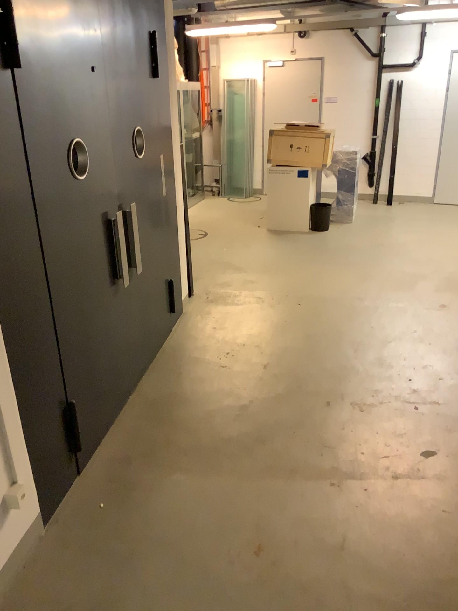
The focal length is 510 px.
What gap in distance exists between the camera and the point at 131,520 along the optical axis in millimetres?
2350

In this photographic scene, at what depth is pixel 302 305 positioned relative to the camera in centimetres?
468

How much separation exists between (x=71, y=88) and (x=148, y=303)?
169 cm

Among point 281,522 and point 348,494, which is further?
point 348,494

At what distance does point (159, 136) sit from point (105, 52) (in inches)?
44.1

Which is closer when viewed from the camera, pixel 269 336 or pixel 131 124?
pixel 131 124

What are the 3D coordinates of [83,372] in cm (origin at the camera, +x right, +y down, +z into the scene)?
(-75, 38, 263)

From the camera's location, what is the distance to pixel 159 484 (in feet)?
8.41

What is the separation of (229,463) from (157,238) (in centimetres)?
187

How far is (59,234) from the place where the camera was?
234cm

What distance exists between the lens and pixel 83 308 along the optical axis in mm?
2619

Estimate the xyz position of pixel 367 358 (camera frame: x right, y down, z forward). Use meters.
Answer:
(1.03, 0.44, 3.74)

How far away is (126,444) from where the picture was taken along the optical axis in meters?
2.87

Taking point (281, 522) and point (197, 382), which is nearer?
point (281, 522)

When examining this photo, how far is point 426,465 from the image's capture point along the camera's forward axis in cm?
265

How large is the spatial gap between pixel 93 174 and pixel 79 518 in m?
1.70

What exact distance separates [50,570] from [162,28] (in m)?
3.53

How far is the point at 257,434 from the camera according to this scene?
2.94 meters

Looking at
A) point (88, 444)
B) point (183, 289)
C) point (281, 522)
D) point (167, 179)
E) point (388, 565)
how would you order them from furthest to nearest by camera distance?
point (183, 289) > point (167, 179) > point (88, 444) > point (281, 522) > point (388, 565)

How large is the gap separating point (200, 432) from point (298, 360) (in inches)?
42.0

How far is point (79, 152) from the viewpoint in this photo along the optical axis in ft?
7.95

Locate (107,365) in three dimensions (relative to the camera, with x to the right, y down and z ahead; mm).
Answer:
(-706, 388, 2965)

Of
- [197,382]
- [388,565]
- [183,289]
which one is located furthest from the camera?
[183,289]
